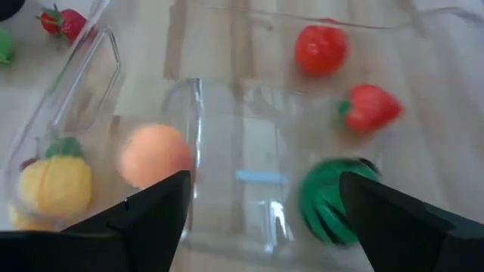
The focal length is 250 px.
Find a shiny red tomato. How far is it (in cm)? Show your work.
Pixel: (321, 42)
Opposite edges: (295, 50), (347, 50)
Span in the image = 347 - 295 = 52 px
True span ≈ 5.1 cm
Distance = focal length · true span / span in the image = 250 · 5.1 / 52 = 24.5 cm
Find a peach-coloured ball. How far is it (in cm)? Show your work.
Pixel: (156, 155)
Opposite edges: (119, 166), (183, 140)
Span in the image = √((183 - 119)² + (166 - 140)²) = 69 px
True span ≈ 5.0 cm
Distance = focal length · true span / span in the image = 250 · 5.0 / 69 = 18.1 cm
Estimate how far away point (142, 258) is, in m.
0.066
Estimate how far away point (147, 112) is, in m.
0.247
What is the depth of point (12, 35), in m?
0.284
